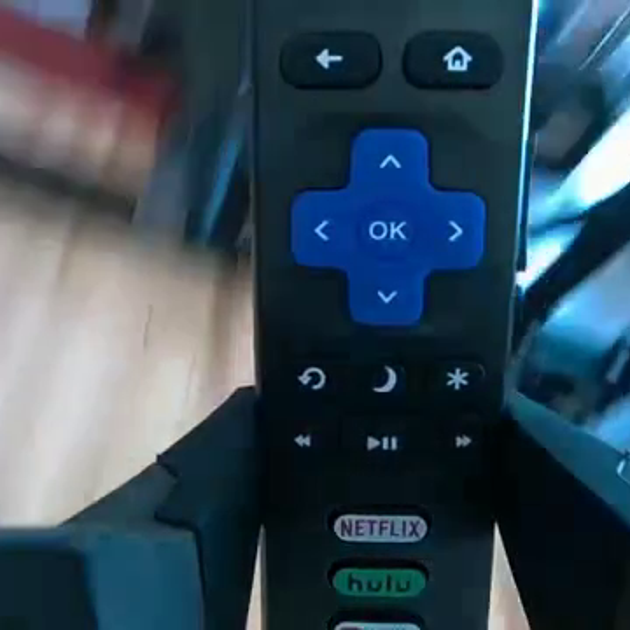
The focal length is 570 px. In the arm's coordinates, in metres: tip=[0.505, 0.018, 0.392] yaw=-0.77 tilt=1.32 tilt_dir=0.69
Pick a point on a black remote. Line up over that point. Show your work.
Black remote: pixel (389, 263)
Going straight down, the gripper lands at: (378, 418)
Offset right in the image ≈ -0.016 m
Offset up in the image ≈ -0.007 m (as if seen from straight overhead; perspective puts the point's pixel above the landing spot)
Image right, in the arm's axes = (cos(yaw), sin(yaw)) = (cos(-0.77), sin(-0.77)) = (0.718, -0.696)
Image up, in the arm's axes = (-sin(yaw), cos(yaw)) = (0.696, 0.718)
Move = offset right × image right + offset up × image up = -0.016 × (0.718, -0.696) + (-0.007) × (0.696, 0.718) = (-0.016, 0.006) m
Goal = tip + move = (0.505, 0.018) + (-0.016, 0.006) = (0.489, 0.024) m
Length of the move = √((-0.016)² + 0.006²) = 0.017 m
Lined up to begin with (within 0.02 m)? 0.017 < 0.02, so yes
